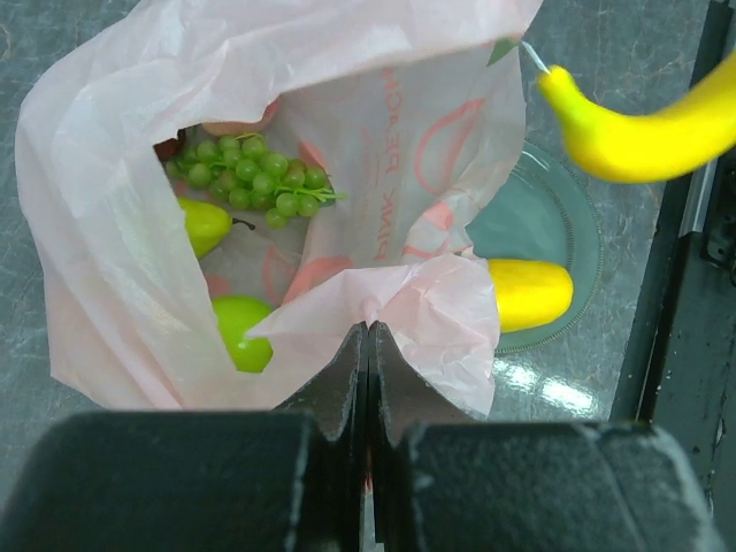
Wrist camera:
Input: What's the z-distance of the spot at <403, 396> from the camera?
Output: The camera sees the spot at <403, 396> at a depth of 8.6 cm.
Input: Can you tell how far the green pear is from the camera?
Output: Looking through the camera, the green pear is about 36.1 cm away.
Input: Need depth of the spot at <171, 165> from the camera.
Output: The range from the camera to the spot at <171, 165> is 39.7 cm.
